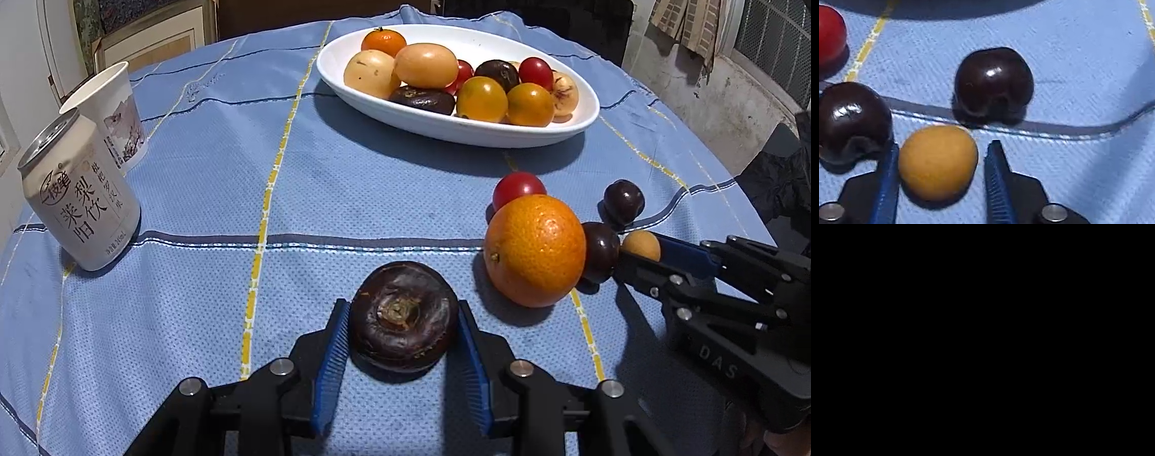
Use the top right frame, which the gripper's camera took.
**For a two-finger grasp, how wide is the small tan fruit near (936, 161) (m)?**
Looks like 0.027 metres.

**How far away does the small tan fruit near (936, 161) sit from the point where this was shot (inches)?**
I'd estimate 4.2 inches.

